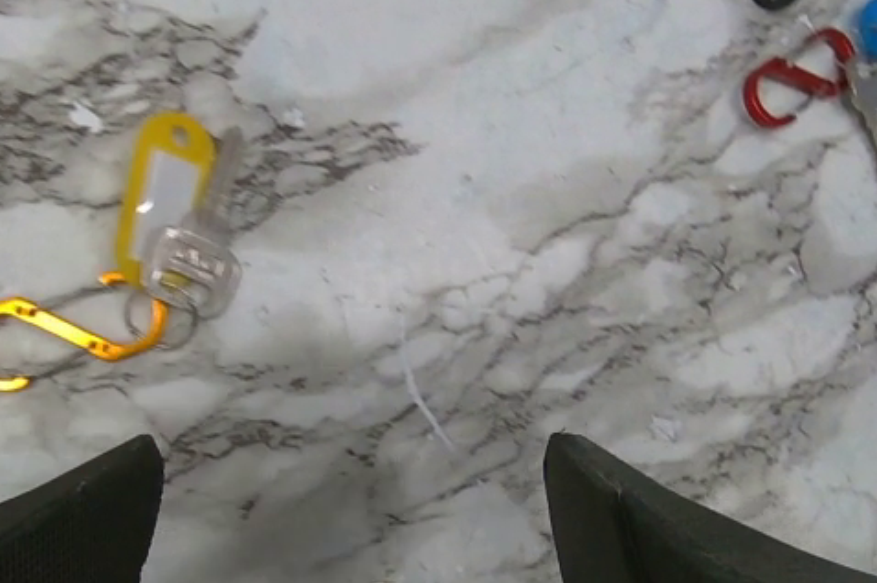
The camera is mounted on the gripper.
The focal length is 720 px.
Do I correct left or right to get aligned with the silver key at pixel <868, 85>?
Right, as far as I can tell.
Is the shiny orange carabiner at pixel <17, 307> beyond where the jaws end up after a 20 mm advance along their pointing direction?
Yes
left or right of the gripper, the shiny orange carabiner at pixel <17, 307>?
Pretty sure it's left.
After going 200 mm forward, am I still short of the silver key at pixel <868, 85>?
No
